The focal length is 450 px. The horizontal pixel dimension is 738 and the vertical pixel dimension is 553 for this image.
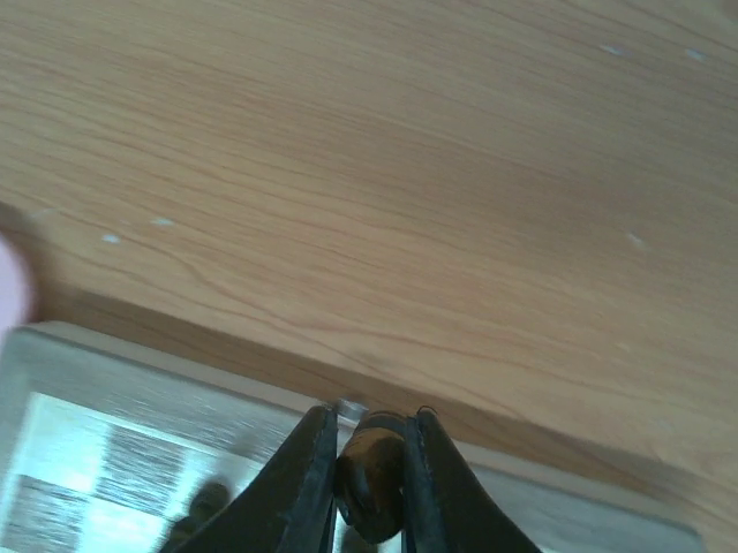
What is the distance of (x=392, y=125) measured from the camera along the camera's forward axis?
19.9 centimetres

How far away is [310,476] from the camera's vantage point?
62 mm

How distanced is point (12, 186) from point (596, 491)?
0.943 feet

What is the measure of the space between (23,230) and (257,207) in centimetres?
10.8

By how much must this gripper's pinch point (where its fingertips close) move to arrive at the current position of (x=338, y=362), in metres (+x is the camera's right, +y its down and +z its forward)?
(-0.015, 0.004, 0.105)

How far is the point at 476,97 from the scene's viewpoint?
19.8 cm

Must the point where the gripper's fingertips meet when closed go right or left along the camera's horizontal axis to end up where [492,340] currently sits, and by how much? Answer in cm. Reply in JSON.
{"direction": "right", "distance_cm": 5.3}

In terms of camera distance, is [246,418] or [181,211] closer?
[246,418]

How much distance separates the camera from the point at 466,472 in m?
0.065

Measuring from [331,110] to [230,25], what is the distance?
2.35 inches

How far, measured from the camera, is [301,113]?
20.0 centimetres

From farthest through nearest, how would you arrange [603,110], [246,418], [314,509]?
[603,110]
[246,418]
[314,509]

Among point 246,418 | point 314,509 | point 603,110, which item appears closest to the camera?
point 314,509

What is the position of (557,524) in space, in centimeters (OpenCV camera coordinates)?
(7.3, 9.7, 17.3)

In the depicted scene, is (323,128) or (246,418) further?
(323,128)

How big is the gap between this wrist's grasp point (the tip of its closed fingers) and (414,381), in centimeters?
10.7

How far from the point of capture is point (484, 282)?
19.9cm

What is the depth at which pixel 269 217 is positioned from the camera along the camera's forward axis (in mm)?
201

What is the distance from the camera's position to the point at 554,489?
0.175m

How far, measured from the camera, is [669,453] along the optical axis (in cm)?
19.8

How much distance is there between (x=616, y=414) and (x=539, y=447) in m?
0.037

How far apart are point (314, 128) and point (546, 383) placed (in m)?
0.152

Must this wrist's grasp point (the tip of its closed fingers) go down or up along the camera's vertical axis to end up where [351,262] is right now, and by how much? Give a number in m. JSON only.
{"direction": "up", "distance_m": 0.040}

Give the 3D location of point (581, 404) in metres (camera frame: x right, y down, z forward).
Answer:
(0.094, 0.057, 0.198)

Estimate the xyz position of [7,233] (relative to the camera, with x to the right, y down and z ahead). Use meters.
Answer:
(-0.164, -0.019, 0.203)

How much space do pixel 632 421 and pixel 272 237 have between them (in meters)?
0.179

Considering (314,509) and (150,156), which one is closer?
(314,509)
